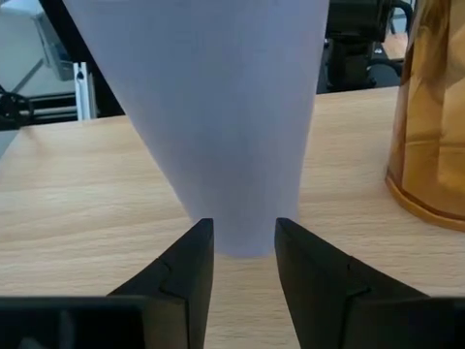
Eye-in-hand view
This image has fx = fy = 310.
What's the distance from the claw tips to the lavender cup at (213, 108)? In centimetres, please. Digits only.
4
